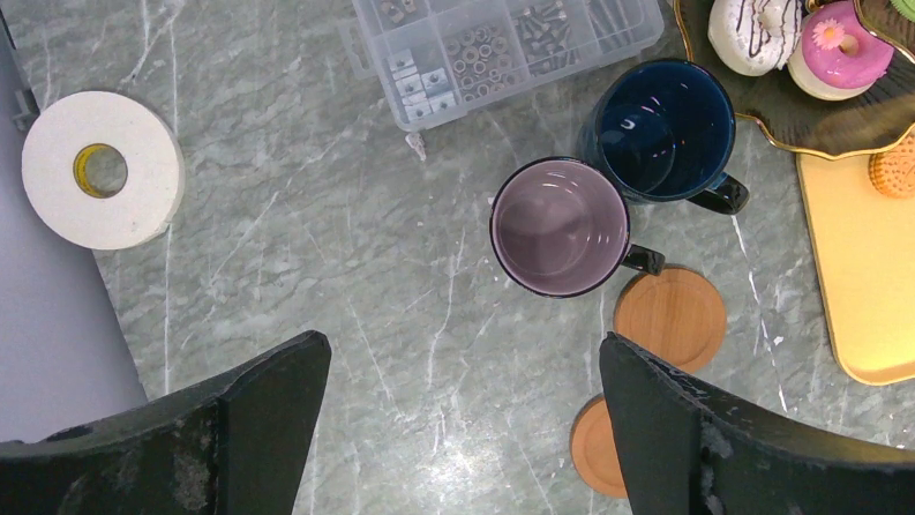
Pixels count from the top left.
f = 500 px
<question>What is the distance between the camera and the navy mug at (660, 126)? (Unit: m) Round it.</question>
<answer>0.38</answer>
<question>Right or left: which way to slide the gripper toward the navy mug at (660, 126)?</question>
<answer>right</answer>
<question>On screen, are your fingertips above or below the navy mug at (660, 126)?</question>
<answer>Below.</answer>
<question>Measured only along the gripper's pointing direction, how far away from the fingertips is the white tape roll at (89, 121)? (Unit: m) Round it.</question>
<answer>0.25</answer>
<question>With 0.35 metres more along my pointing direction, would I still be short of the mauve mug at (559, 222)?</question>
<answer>No.</answer>
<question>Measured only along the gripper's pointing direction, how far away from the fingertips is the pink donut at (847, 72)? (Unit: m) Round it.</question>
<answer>0.26</answer>
